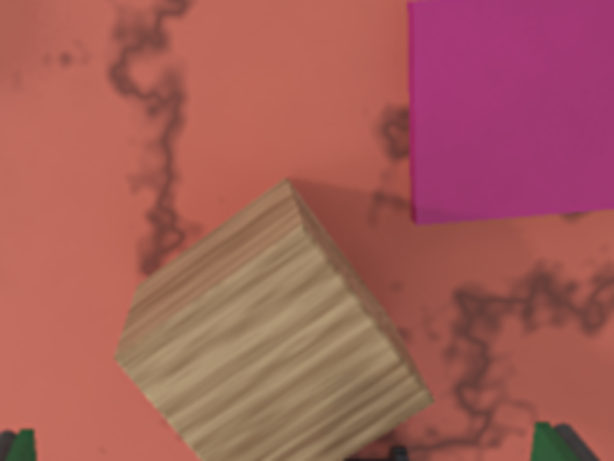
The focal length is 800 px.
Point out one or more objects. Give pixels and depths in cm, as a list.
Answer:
- tile (526,101): 20.5 cm
- cube (268,352): 16.9 cm

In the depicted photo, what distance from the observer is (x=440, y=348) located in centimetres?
22.7

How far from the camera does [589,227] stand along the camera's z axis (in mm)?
221

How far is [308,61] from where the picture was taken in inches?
8.00

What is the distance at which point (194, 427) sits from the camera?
172mm

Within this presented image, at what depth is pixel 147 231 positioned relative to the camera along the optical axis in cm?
21.0

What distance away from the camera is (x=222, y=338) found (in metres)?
0.17
